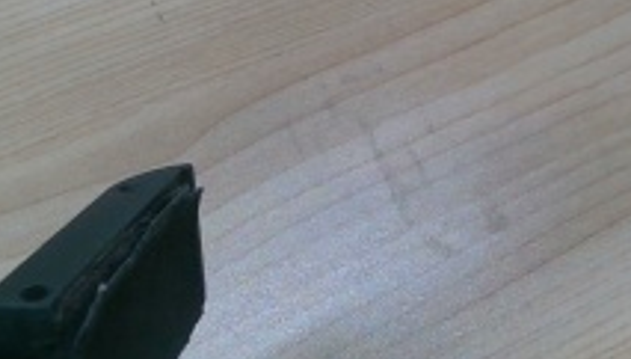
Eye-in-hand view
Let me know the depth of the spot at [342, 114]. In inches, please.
around 7.0 inches
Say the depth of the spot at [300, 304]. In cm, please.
around 16.1 centimeters
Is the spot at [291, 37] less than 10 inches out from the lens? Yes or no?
yes
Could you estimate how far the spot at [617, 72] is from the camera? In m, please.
around 0.173 meters
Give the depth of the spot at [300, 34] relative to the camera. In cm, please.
around 18.8 centimeters
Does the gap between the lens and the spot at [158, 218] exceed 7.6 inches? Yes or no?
no
